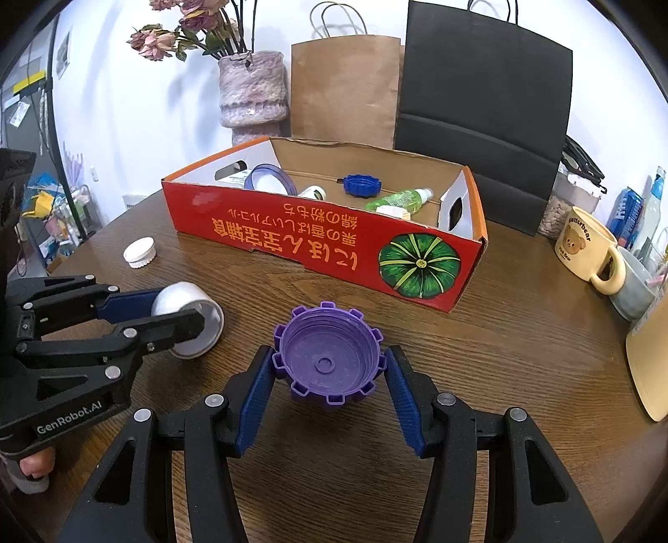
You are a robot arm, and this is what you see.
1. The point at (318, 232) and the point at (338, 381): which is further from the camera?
point at (318, 232)
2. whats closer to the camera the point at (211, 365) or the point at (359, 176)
point at (211, 365)
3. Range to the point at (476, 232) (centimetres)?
15.7
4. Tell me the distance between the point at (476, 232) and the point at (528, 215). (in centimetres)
24.7
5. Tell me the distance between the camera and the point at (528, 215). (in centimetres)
29.2
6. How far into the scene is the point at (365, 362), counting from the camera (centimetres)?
11.5
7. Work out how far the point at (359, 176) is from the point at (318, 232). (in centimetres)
20.5
